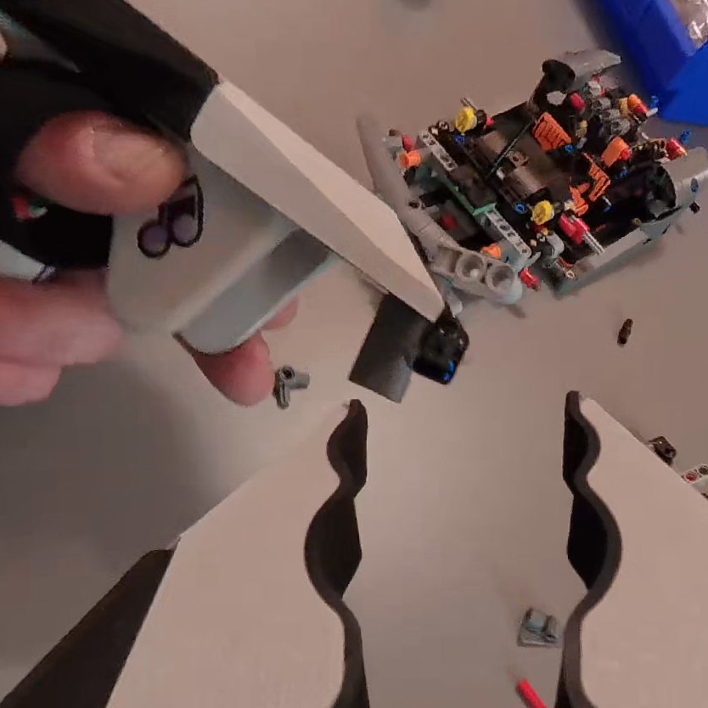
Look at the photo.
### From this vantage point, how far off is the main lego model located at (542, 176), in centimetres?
The camera is 36.0 cm from the main lego model located at (542, 176).

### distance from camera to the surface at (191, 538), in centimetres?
The surface at (191, 538) sits about 9.5 cm away.

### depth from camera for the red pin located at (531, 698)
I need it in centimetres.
It's roughly 23.8 cm from the lens.

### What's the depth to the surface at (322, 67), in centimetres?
It's 42.9 cm away.

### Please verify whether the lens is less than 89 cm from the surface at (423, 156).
Yes

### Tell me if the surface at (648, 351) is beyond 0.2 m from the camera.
Yes

